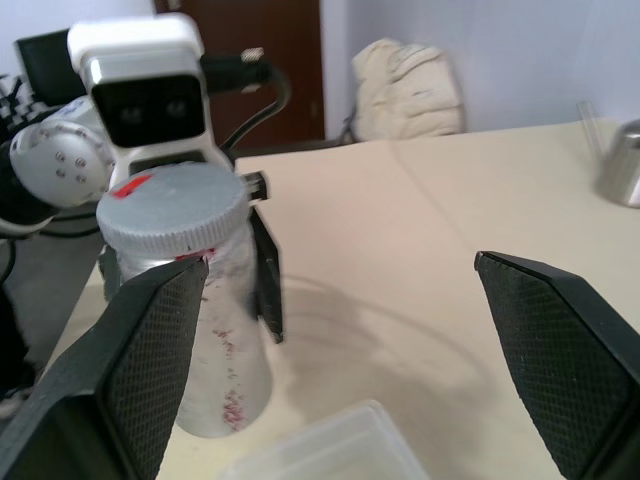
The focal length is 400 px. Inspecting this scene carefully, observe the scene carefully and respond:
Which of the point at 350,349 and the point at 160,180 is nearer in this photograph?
the point at 160,180

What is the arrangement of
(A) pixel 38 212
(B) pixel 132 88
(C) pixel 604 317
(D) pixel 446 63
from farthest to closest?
1. (D) pixel 446 63
2. (A) pixel 38 212
3. (B) pixel 132 88
4. (C) pixel 604 317

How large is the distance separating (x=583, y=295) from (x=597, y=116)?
0.796m

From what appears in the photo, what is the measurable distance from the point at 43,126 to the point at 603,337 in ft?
0.966

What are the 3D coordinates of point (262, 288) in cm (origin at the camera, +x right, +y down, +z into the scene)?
(-2.2, 2.1, 17.1)

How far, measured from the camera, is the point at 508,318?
8.8 cm

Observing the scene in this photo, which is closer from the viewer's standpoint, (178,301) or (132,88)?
(178,301)

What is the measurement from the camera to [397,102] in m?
1.017

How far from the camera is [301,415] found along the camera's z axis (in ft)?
0.873

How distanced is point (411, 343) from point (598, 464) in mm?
263

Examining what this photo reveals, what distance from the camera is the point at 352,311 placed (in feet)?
1.159

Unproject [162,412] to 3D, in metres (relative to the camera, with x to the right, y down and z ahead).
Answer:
(-0.028, 0.032, 0.072)

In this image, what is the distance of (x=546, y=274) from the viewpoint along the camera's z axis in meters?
0.076

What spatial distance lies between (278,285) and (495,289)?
0.098 metres

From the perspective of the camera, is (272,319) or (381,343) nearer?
(272,319)

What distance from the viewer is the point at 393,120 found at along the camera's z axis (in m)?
1.016

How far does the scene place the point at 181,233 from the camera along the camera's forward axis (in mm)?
121

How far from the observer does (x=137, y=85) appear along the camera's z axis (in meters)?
0.144

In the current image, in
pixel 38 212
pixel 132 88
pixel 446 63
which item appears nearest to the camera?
pixel 132 88

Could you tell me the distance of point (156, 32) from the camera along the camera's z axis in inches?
5.79

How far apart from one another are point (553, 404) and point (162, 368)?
0.239ft

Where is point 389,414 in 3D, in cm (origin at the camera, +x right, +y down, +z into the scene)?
(5.1, 11.8, 26.3)

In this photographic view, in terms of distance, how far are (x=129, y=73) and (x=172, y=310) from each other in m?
0.104
